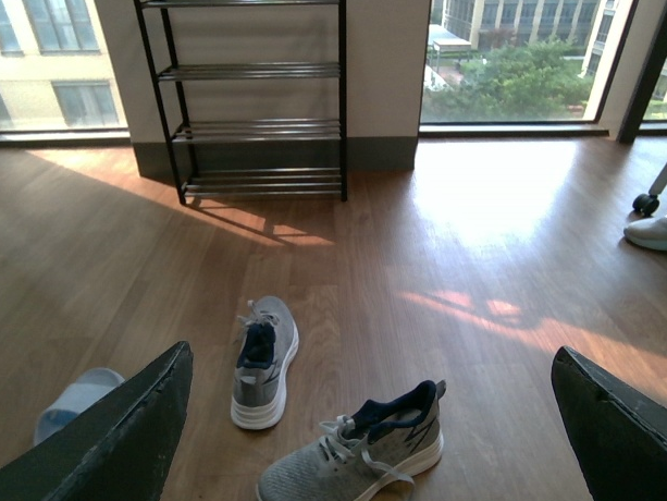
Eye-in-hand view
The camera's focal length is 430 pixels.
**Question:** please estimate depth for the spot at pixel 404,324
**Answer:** About 832 mm

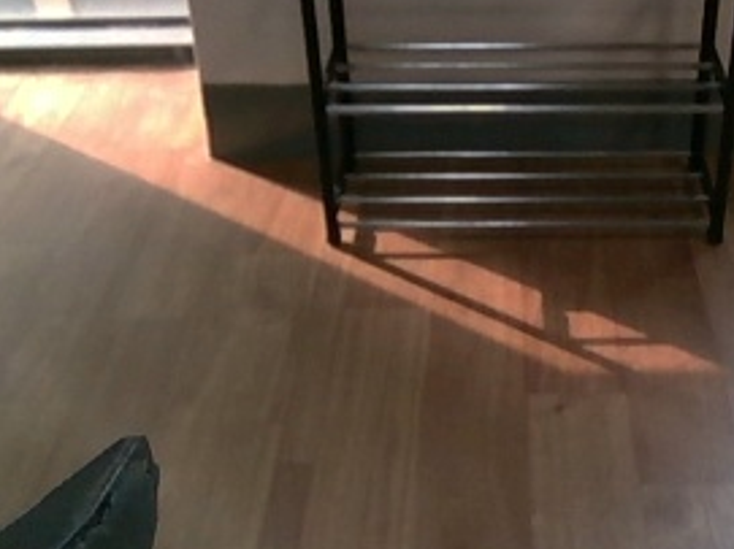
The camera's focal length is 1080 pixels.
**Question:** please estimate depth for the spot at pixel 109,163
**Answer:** About 1495 mm

